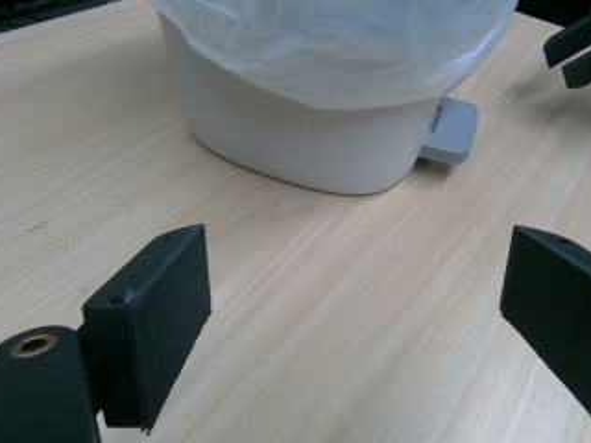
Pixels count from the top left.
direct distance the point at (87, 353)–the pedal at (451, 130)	266 mm
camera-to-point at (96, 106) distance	326 mm
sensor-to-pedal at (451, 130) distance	275 mm
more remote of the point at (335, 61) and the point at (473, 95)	the point at (473, 95)
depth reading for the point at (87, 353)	69 mm
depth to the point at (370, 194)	271 mm
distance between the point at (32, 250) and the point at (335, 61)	194 mm
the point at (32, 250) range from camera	232 mm
